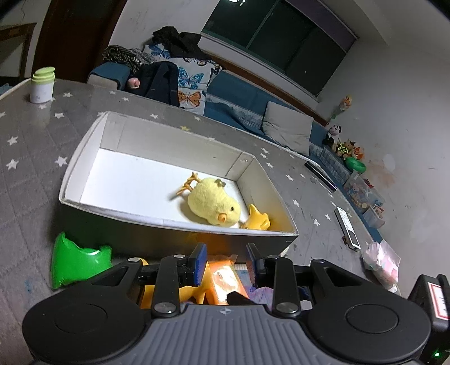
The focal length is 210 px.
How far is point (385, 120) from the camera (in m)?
1.78
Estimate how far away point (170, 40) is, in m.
1.29
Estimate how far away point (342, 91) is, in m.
2.33
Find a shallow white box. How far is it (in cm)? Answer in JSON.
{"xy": [84, 157], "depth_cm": 19.8}
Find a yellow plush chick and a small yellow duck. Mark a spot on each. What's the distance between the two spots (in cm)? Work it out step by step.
Yellow plush chick: pixel (212, 203), depth ≈ 27.0 cm
Small yellow duck: pixel (257, 219), depth ≈ 30.4 cm
Gap across the image ≈ 6.8 cm
Depth gap = 30.4 − 27.0 = 3.4 cm
Total distance = √(gap across the image² + depth gap²) = √(6.8² + 3.4²) = 7.6 cm
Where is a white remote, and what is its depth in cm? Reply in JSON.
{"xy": [347, 227], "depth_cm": 51.9}
